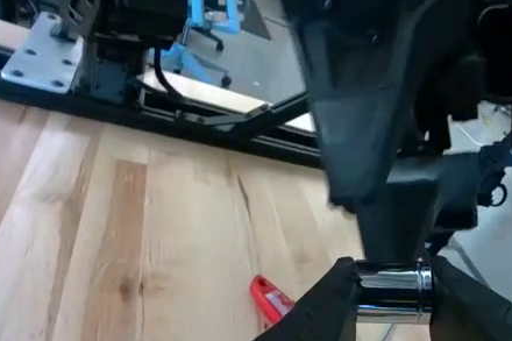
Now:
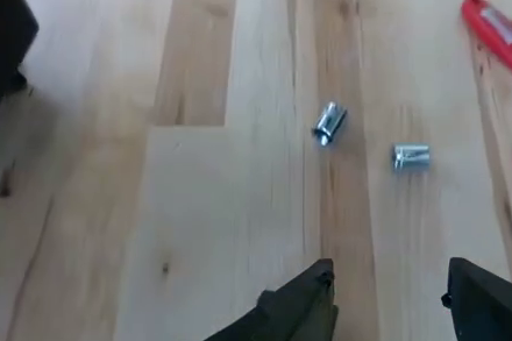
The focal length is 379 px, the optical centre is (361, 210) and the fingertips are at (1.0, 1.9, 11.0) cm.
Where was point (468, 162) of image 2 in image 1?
out of view
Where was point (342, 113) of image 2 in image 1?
out of view
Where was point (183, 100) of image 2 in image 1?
out of view
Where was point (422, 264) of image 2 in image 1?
out of view
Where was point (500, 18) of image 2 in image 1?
[282, 298]
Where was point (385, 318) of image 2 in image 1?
out of view
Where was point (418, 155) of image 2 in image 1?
out of view
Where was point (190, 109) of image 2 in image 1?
out of view
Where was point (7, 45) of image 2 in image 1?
out of view
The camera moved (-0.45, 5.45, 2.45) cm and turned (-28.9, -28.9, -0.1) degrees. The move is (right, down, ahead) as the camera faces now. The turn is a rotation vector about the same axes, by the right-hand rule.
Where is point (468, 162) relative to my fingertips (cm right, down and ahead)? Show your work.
Match in image 1: out of view, so can't triangulate
Depth by eye ≈ 24.0 cm
Right of the camera = (x - centre x) × depth / focal length = (468 - 361) × 24.0 / 379 = 6.8 cm
Down from the camera = (y - centre y) × depth / focal length = (162 - 210) × 24.0 / 379 = -3.0 cm
From the fingertips = (right, down, depth) - fingertips = (6.8, -3.0, 24.0) - (1.0, 1.9, 11.0) = (5.8, -4.9, 13.0) cm
If I closed now, would that point be between the fingertips? no
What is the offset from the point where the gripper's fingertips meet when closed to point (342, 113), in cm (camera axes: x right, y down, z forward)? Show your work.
Match in image 1: out of view, so can't triangulate
Depth by eye ≈ 23.0 cm
Right of the camera = (x - centre x) × depth / focal length = (342 - 361) × 23.0 / 379 = -1.2 cm
Down from the camera = (y - centre y) × depth / focal length = (113 - 210) × 23.0 / 379 = -5.9 cm
From the fingertips = (right, down, depth) - fingertips = (-1.2, -5.9, 23.0) - (1.0, 1.9, 11.0) = (-2.2, -7.8, 12.0) cm
If I closed now, would that point be between the fingertips? no
